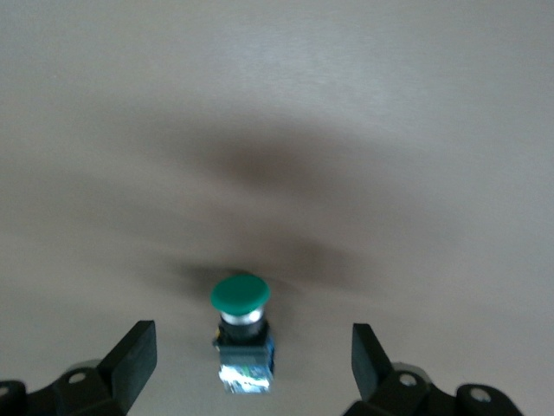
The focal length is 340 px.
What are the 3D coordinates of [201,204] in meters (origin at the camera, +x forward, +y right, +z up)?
(0.223, -0.052, 0.003)

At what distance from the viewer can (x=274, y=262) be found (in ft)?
0.762

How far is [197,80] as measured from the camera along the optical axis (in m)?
0.200

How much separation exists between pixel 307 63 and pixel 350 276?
14.1 cm

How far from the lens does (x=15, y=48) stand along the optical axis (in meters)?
0.200

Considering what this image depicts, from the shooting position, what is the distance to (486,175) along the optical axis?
0.681 ft

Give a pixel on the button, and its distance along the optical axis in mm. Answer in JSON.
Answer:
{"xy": [241, 332], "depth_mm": 216}

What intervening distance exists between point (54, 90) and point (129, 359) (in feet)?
0.574

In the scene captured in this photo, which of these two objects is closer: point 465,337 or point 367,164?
point 367,164

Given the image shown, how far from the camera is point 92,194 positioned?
0.737ft

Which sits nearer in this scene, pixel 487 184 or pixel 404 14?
pixel 404 14

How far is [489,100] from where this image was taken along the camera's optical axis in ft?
0.639

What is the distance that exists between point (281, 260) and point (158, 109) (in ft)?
0.412

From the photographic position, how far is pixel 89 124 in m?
0.211

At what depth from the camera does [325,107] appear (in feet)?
0.659

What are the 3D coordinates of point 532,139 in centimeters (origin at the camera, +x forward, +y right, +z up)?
(20.0, 15.3, 4.2)

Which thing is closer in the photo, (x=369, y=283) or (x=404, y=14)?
(x=404, y=14)

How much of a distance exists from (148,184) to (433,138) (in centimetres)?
18.3
